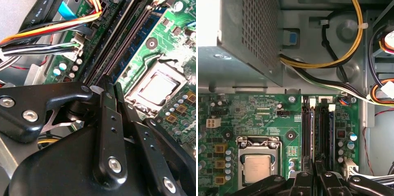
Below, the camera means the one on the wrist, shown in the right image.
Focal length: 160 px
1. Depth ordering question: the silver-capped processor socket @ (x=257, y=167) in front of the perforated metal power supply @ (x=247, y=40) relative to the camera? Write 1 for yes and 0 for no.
0
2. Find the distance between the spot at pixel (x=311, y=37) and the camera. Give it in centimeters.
20.4 cm.
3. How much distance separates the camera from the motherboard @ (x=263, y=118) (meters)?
About 0.194 m from the camera.
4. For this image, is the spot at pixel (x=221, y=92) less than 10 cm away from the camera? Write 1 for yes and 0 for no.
0
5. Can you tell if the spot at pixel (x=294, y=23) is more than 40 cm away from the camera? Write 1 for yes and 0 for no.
0
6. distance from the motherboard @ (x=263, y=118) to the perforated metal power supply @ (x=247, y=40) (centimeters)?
About 12.7 cm, straight-line.
